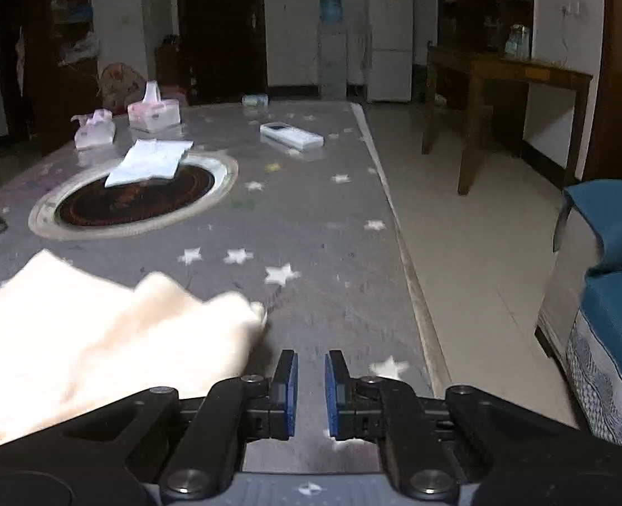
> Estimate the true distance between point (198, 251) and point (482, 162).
roughly 8.9 ft
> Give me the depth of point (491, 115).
roughly 10.4 ft
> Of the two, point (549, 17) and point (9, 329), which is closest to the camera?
point (9, 329)
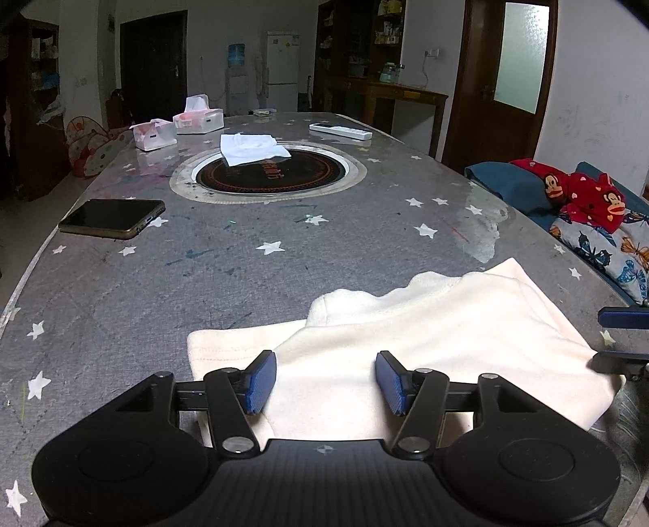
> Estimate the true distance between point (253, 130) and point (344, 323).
roughly 2.2 ft
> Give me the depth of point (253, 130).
roughly 2.2 ft
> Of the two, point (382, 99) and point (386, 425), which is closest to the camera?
point (386, 425)
